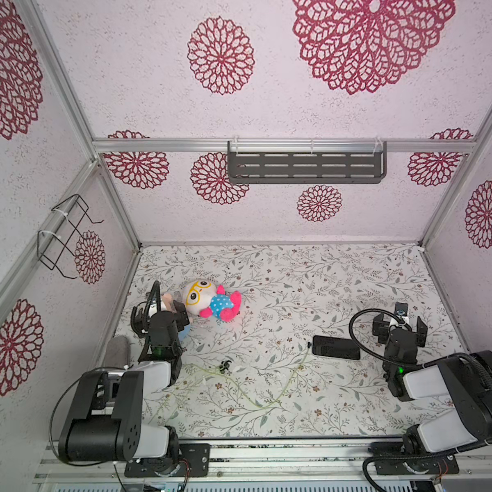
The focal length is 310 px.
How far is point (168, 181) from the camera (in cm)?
105.5
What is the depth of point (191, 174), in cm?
104.4
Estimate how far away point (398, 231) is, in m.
1.248
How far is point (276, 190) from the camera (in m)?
1.103
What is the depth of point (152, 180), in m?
1.056
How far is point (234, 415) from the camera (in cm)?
82.4
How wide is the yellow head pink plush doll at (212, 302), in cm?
11.2
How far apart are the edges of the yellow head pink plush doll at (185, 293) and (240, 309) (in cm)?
18.6
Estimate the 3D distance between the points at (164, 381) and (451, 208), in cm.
110.4
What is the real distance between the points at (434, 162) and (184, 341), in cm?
100.9
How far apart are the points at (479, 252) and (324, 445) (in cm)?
75.9
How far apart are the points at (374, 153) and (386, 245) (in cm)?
41.2
